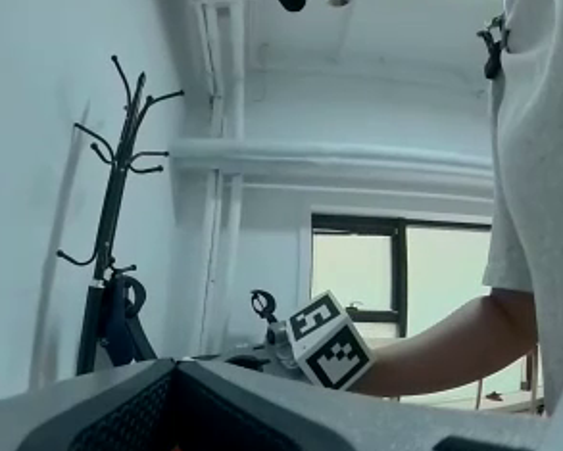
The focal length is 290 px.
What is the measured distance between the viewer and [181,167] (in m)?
2.266

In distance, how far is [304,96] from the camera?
265.8 cm

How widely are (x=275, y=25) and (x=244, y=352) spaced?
2937 mm

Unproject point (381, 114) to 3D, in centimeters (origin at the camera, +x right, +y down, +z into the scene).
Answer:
(96.6, -100.9, 270.3)

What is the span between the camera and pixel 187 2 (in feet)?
7.089

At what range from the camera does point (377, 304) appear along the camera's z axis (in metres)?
2.764

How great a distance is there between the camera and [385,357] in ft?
1.054

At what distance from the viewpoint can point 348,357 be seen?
0.907 ft

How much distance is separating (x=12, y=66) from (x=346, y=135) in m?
2.472

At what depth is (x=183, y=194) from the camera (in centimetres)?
243.0

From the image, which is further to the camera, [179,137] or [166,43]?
[179,137]

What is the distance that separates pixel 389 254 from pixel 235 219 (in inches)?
61.44

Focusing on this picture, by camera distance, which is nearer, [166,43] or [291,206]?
[166,43]

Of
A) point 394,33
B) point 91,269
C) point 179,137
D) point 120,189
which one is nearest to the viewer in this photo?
point 120,189

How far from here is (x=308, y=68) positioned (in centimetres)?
279.3

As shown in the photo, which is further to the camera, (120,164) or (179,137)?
(179,137)

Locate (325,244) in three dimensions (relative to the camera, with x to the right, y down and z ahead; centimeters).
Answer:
(41.5, 17.8, 281.2)

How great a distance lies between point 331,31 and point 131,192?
8.043 ft

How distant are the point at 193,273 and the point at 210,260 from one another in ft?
0.775

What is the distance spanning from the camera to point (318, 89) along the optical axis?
2708 mm

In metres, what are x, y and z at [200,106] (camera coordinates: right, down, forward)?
(-0.699, -1.119, 2.496)

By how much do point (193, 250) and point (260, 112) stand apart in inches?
54.14

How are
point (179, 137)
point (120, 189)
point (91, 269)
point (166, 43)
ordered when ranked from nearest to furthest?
1. point (120, 189)
2. point (91, 269)
3. point (166, 43)
4. point (179, 137)
